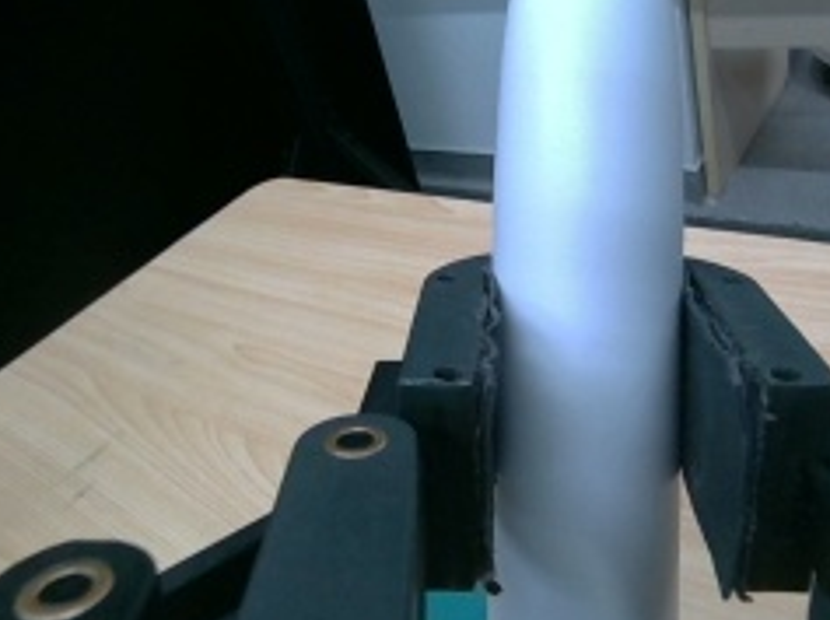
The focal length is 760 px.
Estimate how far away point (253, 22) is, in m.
1.339
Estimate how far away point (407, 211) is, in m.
0.562
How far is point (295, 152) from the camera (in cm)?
148.0
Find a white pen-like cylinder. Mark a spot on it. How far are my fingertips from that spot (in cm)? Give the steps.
Where the fingertips would meet: at (577, 317), depth ≈ 11.2 cm
White pen-like cylinder: at (586, 194), depth ≈ 9.1 cm
Ahead = object depth − fingertip depth = 9.1 − 11.2 = -2.1 cm
Right of the fingertips ≈ -0.1 cm
Down from the fingertips ≈ -1.6 cm
Total distance = √(ahead² + right² + down²) = √((-2.1)² + (-0.1)² + (-1.6)²) = 2.6 cm
